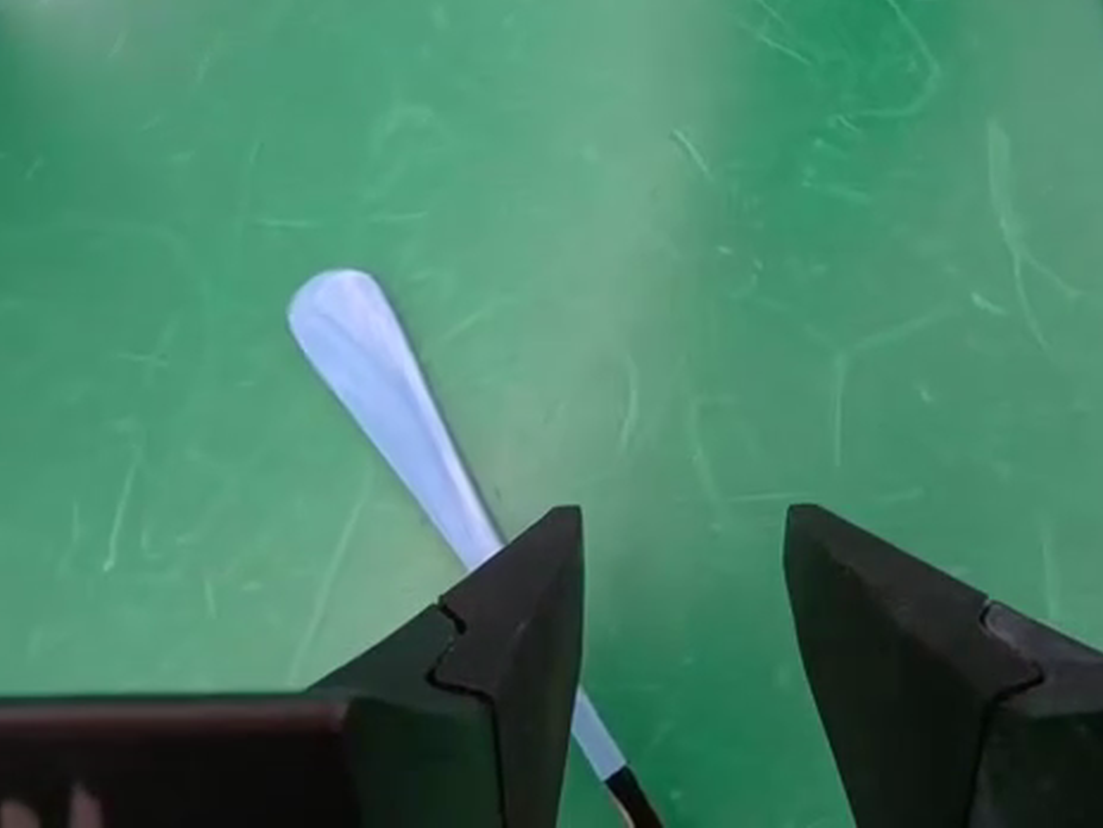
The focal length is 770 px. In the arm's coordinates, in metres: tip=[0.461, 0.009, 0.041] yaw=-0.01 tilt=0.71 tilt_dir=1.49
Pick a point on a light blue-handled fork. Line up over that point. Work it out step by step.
Light blue-handled fork: at (393, 410)
Where the gripper would land: (659, 580)
Error right in the picture ≈ -0.053 m
Error up in the picture ≈ 0.033 m
Picture right, in the arm's axes = (cos(yaw), sin(yaw)) = (cos(-0.01), sin(-0.01)) = (1.000, -0.010)
Picture up, in the arm's axes = (-sin(yaw), cos(yaw)) = (0.010, 1.000)
Move = error right × picture right + error up × picture up = -0.053 × (1.000, -0.010) + 0.033 × (0.010, 1.000) = (-0.053, 0.034) m
Target = tip + move = (0.461, 0.009) + (-0.053, 0.034) = (0.408, 0.043) m
Length of the move = √((-0.053)² + 0.034²) = 0.063 m
Already lined up (within 0.02 m)? 0.063 ≥ 0.02, so no
